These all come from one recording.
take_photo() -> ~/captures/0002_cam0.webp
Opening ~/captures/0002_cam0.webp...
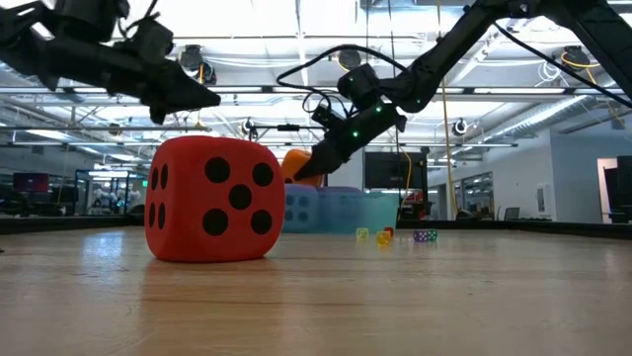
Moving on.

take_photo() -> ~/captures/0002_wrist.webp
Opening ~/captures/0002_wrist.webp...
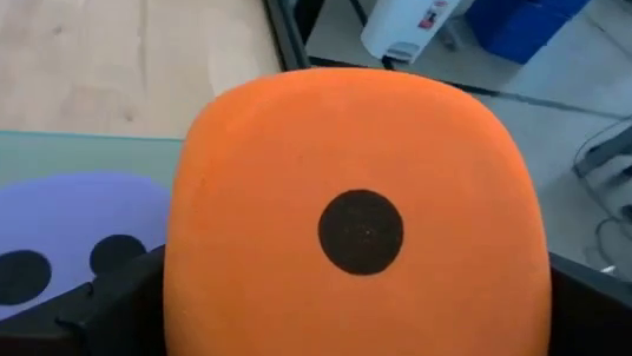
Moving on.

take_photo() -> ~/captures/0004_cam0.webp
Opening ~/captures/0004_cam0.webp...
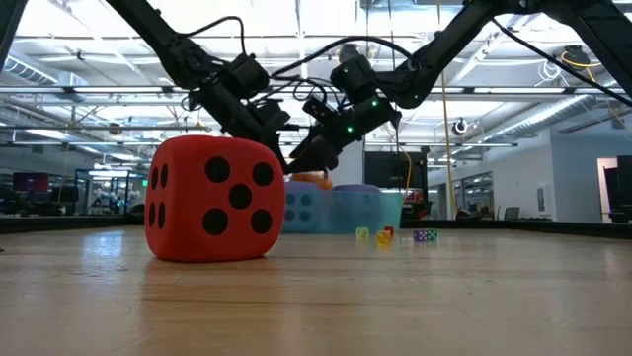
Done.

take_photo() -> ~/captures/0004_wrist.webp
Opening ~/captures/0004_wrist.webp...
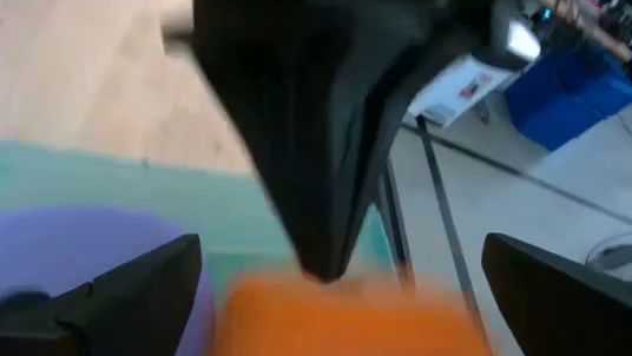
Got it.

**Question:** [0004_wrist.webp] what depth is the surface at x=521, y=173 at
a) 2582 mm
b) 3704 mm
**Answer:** a) 2582 mm

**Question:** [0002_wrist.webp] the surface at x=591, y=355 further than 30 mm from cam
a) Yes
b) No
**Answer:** a) Yes

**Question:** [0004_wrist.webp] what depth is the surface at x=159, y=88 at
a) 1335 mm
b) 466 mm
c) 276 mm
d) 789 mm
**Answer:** c) 276 mm

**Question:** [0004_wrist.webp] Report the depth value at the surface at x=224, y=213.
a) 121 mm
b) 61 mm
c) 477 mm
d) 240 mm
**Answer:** d) 240 mm

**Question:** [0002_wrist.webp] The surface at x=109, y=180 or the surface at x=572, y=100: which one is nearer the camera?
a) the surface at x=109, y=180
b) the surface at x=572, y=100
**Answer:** a) the surface at x=109, y=180

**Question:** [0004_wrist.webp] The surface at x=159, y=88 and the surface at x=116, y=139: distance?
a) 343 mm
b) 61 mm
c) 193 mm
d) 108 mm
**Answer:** b) 61 mm

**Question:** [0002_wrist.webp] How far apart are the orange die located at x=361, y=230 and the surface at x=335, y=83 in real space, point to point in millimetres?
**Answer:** 30 mm

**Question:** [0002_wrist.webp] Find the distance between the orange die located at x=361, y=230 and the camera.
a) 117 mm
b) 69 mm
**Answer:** b) 69 mm

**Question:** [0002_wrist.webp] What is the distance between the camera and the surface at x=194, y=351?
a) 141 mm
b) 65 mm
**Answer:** b) 65 mm

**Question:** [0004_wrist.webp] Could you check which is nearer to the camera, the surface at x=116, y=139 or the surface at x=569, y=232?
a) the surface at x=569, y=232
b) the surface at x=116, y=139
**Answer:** b) the surface at x=116, y=139

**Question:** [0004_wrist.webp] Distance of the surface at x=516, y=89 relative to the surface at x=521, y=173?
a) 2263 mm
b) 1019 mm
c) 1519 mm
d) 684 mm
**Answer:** b) 1019 mm

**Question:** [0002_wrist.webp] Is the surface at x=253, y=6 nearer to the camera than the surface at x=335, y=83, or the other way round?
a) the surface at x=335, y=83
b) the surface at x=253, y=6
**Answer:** a) the surface at x=335, y=83

